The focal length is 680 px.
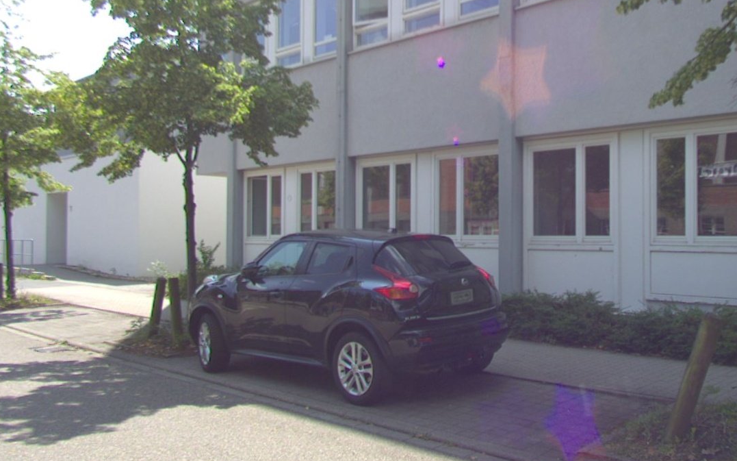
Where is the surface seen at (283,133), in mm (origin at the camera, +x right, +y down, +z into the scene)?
(-1161, -1327, 9819)

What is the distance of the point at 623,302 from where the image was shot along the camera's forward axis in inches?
409

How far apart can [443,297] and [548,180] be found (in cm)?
699

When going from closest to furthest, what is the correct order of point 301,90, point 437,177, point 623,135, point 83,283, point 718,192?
point 623,135
point 301,90
point 437,177
point 718,192
point 83,283

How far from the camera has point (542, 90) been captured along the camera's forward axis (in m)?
11.3

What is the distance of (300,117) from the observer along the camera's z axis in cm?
991

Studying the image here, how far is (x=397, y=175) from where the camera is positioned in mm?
14453

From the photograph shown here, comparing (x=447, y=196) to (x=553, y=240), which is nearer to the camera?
(x=553, y=240)

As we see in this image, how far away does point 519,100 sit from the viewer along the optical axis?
461 inches

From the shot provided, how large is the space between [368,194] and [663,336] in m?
8.87

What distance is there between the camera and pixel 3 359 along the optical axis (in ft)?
31.6

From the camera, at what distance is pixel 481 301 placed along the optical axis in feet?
21.0

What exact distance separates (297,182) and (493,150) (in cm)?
614

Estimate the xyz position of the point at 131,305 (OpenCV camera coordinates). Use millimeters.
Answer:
(-5299, 1636, 16485)

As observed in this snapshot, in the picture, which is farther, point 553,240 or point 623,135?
point 553,240

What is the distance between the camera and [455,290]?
6.32 m

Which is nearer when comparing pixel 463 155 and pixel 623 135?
pixel 623 135

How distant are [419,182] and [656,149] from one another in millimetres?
5133

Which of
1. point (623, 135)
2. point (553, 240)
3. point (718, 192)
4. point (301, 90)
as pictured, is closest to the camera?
point (623, 135)

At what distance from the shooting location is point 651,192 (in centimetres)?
1003

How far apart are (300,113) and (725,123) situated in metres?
6.09

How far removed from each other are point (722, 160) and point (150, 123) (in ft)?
42.7

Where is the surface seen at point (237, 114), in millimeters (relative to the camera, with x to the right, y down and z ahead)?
(-1579, -1383, 8675)
